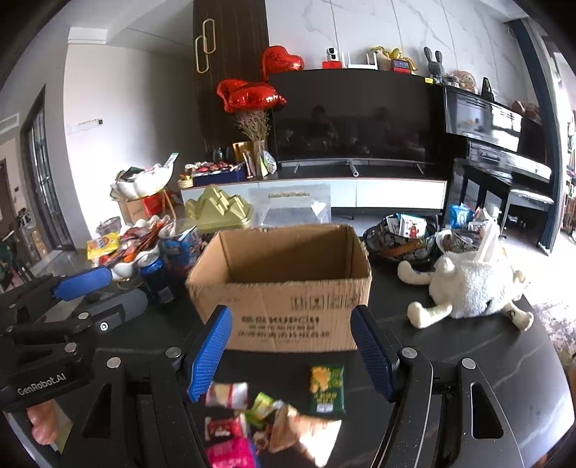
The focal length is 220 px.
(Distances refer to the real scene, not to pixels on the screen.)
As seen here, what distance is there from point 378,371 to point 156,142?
10.607ft

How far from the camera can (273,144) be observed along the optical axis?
1.537 meters

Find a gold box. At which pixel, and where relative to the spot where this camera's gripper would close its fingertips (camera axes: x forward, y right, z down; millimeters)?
(220, 212), offset (405, -181, -124)

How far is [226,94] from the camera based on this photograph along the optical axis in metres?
1.315

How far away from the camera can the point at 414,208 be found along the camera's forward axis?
135.2 cm

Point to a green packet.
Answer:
(327, 391)

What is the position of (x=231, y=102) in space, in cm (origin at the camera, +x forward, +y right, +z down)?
(117.6, -39.0, -93.9)

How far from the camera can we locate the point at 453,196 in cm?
124.8

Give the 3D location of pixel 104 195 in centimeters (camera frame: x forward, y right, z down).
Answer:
(165.4, -195.2, -54.5)

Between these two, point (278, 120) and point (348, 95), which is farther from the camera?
point (278, 120)

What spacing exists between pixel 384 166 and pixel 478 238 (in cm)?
129.3

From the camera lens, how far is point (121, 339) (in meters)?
0.343

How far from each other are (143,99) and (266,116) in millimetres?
1970

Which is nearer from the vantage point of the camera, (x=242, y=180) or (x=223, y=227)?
(x=223, y=227)

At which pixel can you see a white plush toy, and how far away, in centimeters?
(472, 284), 28.7 centimeters

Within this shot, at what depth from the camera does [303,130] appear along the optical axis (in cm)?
146.1

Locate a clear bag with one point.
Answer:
(292, 209)

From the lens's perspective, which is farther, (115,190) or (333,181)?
(333,181)

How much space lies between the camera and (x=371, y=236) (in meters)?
0.586

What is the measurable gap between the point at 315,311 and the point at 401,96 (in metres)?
1.674

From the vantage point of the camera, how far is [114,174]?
5.706ft
